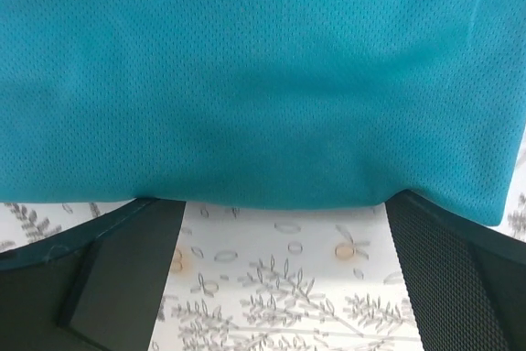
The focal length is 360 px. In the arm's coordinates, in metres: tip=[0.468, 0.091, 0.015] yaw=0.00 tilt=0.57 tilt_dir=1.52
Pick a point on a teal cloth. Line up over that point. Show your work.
Teal cloth: at (281, 66)
Where the gripper would land: (282, 190)
Gap right in the image ≈ 0.000 m
Gap up in the image ≈ 0.052 m
Image right, in the arm's axes = (cos(yaw), sin(yaw)) = (cos(0.00), sin(0.00)) = (1.000, 0.000)
Image up, in the arm's axes = (-sin(yaw), cos(yaw)) = (0.000, 1.000)
Move = gap right · image right + gap up · image up = 0.000 · (1.000, 0.000) + 0.052 · (0.000, 1.000) = (0.000, 0.052) m
Goal = tip + move = (0.468, 0.091) + (0.000, 0.052) = (0.468, 0.143) m
Length of the move = √(0.000² + 0.052²) = 0.052 m
Already lined up (within 0.02 m)? 0.052 ≥ 0.02, so no
